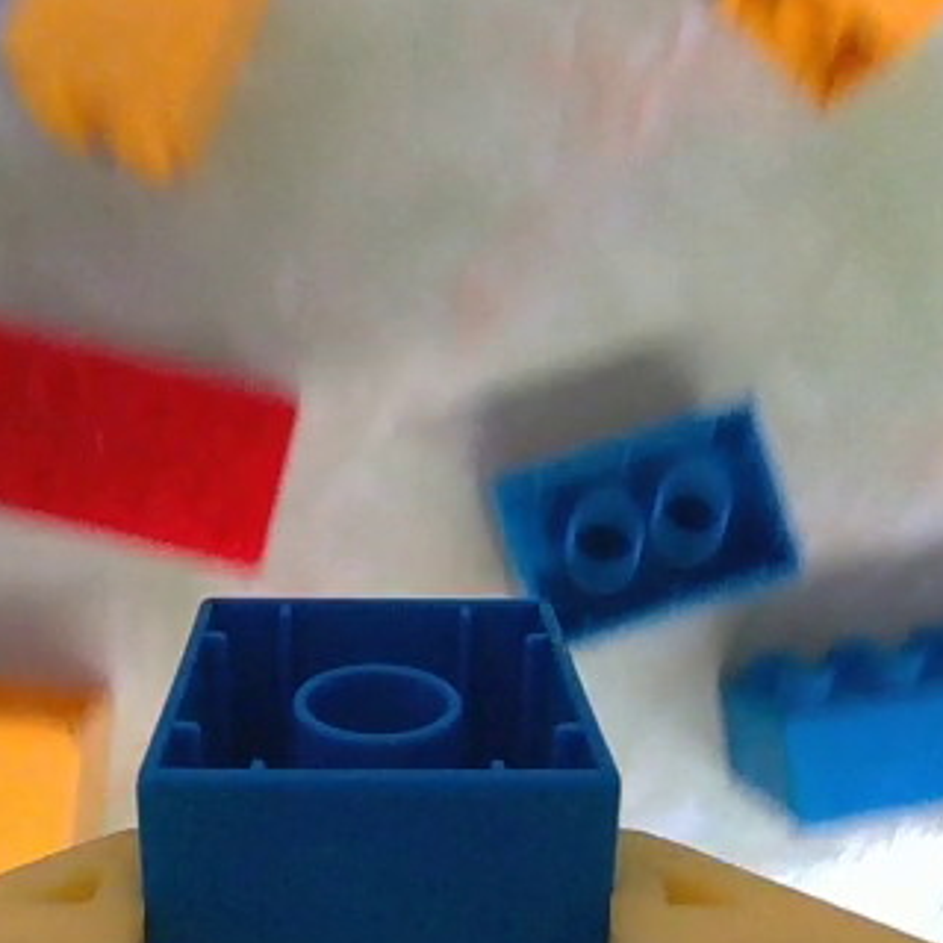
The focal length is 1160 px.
(1) How long is it, the blue brick near (661, 520)?
Solution: 4.7 cm
(2) I'm about to grab the blue brick near (661, 520). How wide is it?
Solution: 3.1 cm
(3) Now find how far the blue brick near (661, 520) is from the orange lego near (137, 13).
Solution: 12.2 cm
(4) Tell me the distance from the viewpoint to the blue brick near (661, 520).
Solution: 20.1 cm
(5) checking depth order, the blue lego near (378, 779) or the orange lego near (137, 13) nearer the camera?
Solution: The blue lego
